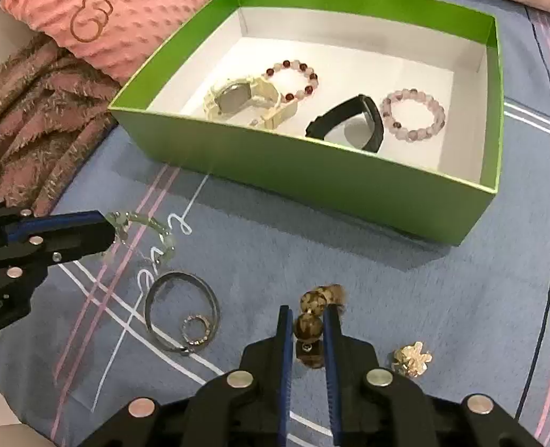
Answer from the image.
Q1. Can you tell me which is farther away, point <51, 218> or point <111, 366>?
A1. point <111, 366>

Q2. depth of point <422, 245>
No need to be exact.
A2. approximately 0.21 m

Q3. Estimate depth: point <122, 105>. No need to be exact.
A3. approximately 0.23 m

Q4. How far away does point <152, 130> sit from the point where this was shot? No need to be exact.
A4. approximately 0.23 m

